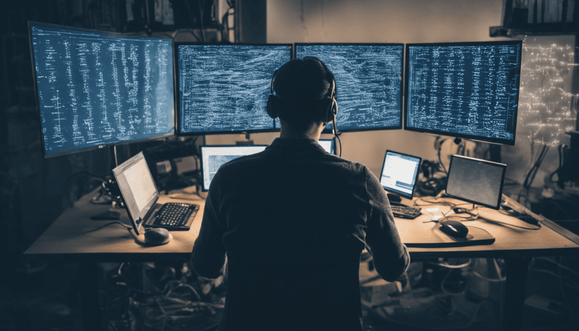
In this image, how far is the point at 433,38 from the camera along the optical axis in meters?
2.71

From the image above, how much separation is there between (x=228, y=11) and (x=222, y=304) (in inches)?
69.3

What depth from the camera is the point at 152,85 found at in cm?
209

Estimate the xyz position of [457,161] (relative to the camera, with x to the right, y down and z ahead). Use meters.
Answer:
(0.80, -0.02, 2.12)

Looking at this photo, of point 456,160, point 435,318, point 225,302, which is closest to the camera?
point 225,302

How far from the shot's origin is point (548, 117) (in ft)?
8.54

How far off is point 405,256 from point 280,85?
594mm

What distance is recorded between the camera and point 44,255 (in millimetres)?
1593

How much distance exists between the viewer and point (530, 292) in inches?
103

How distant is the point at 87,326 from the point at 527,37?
2.70 metres

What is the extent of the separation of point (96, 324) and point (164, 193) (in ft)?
2.38

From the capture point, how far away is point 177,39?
2840 mm

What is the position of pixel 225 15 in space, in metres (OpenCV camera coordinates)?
(-0.39, -0.91, 2.71)

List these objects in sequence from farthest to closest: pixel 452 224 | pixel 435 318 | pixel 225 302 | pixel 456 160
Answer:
pixel 435 318, pixel 456 160, pixel 452 224, pixel 225 302

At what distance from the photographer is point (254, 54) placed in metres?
2.15

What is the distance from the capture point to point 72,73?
67.7 inches

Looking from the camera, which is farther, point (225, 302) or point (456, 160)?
point (456, 160)

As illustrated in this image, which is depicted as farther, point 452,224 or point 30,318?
point 30,318

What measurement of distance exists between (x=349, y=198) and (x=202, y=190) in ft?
4.15

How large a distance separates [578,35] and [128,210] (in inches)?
99.7

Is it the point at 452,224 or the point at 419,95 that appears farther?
the point at 419,95

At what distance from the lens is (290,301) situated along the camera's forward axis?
43.4 inches

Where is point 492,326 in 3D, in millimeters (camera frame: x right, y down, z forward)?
(1105, 873, 2422)
